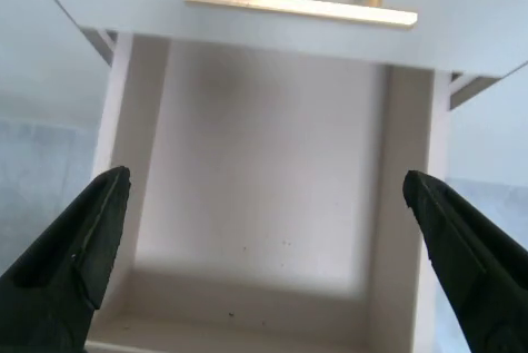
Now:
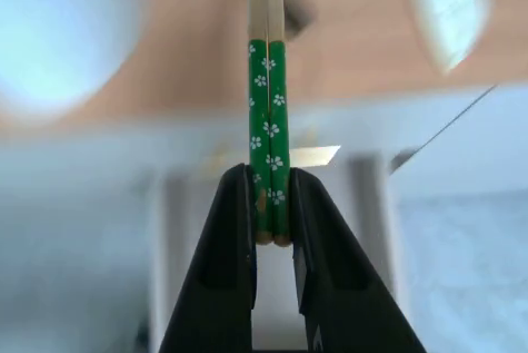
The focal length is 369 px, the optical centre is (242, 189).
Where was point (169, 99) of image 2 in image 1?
out of view
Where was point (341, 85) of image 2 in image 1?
out of view
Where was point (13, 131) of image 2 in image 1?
out of view
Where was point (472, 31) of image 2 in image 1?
out of view
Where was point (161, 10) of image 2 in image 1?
out of view
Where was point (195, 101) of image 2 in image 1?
out of view
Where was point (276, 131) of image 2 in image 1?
moved
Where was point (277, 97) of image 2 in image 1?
out of view
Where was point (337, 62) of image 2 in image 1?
out of view
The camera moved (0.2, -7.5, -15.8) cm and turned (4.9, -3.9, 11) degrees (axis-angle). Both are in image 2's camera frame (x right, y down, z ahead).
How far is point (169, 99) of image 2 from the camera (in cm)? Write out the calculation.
Same point in image 1: out of view, so can't triangulate
Estimated depth ~ 29.0 cm
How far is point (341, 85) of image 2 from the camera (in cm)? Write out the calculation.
Same point in image 1: out of view, so can't triangulate
Estimated depth ~ 27.7 cm
